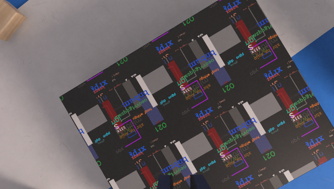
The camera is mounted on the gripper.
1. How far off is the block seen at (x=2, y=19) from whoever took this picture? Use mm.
245 millimetres.
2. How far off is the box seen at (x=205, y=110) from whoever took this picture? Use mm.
196 millimetres.
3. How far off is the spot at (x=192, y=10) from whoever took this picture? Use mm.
256 millimetres.
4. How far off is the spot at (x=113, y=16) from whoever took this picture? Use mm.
259 millimetres.
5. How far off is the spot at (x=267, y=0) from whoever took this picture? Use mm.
254 millimetres.
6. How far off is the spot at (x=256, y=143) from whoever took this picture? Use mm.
194 millimetres.
